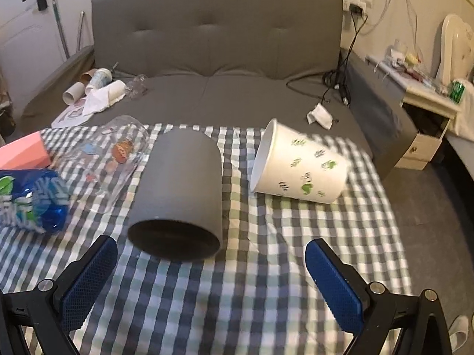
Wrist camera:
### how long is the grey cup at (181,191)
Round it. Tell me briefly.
4 inches end to end.

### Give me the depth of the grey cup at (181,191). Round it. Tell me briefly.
Estimated at 6 inches.

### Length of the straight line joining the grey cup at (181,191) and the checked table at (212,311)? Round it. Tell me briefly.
It's about 4 inches.

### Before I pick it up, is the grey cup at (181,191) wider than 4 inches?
no

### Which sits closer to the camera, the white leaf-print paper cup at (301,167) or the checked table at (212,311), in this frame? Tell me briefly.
That's the checked table.

